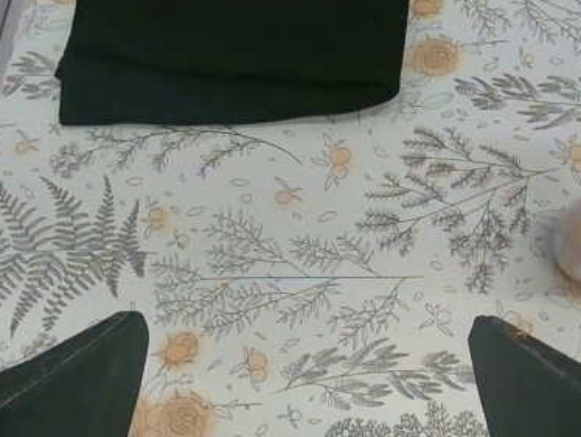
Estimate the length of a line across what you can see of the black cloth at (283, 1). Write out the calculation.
Physical span ≈ 21.8 cm
Endpoints: (76, 1), (407, 1)
Span in pixels = 407 − 76 = 331 px
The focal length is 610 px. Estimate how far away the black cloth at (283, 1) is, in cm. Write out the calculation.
Distance from the camera = focal length × physical span / span in pixels = 610 × 21.8 / 331 = 40.2 cm
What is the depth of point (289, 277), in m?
0.353
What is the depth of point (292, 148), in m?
0.374
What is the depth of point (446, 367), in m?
0.330
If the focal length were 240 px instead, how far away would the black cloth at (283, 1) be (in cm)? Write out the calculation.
Distance from the camera = focal length × physical span / span in pixels = 240 × 21.8 / 331 = 15.8 cm
